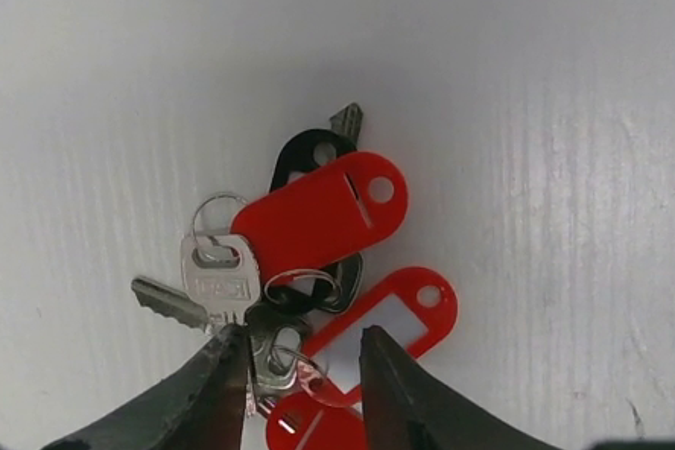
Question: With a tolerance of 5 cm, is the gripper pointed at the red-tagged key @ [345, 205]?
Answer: Yes

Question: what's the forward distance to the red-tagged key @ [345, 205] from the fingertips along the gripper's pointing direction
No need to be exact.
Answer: It's 2 cm.

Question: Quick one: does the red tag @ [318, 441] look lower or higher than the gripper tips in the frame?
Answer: The red tag @ [318, 441] is lower in the frame.

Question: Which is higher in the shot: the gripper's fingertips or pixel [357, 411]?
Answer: In the shot, the gripper's fingertips appear higher than pixel [357, 411].

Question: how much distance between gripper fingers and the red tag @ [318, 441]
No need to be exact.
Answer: Looks like 3 cm.

